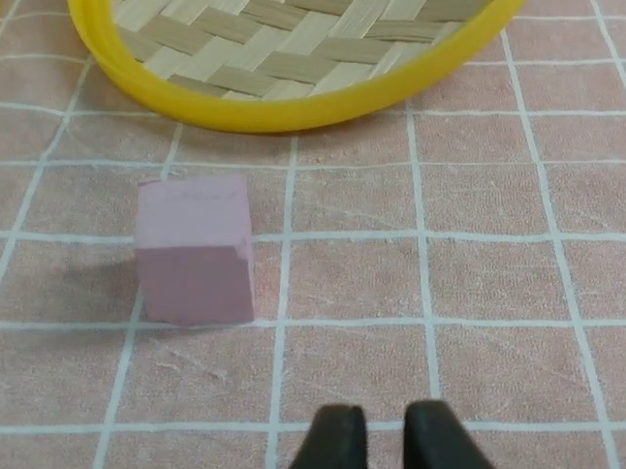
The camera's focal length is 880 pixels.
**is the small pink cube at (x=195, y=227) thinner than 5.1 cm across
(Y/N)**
Y

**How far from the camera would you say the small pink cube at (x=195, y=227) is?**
Estimated at 0.271 m.

